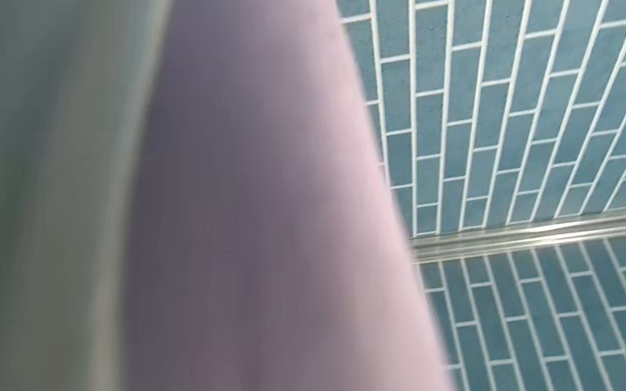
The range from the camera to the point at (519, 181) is 30.6 in.
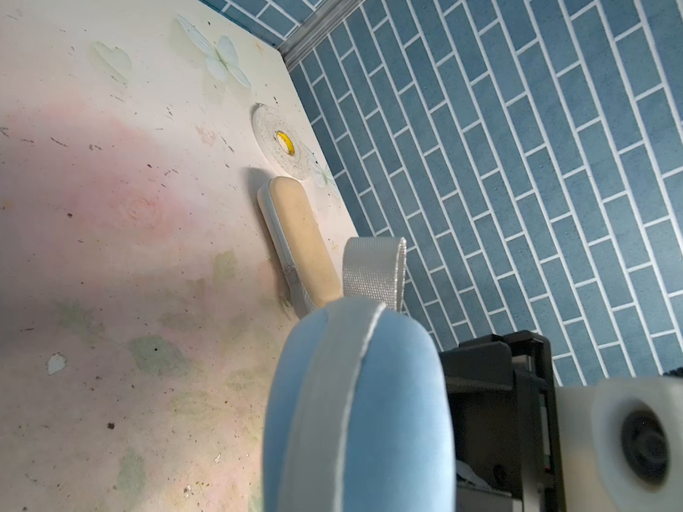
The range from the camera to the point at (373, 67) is 26.8 in.
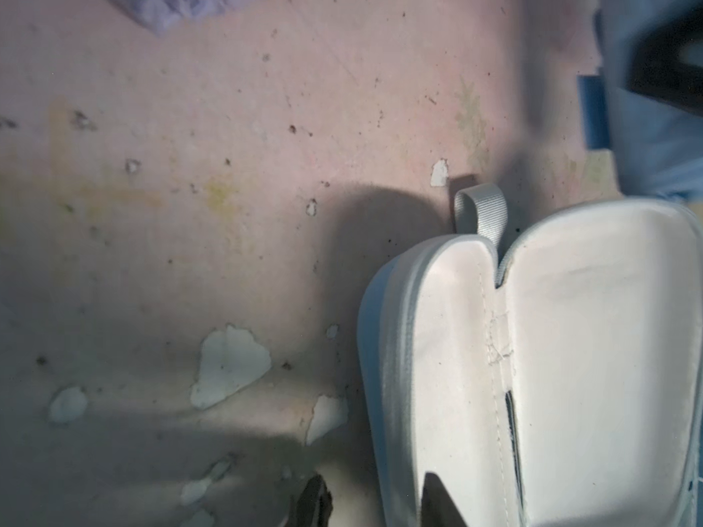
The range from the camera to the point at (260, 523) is 3.5 in.
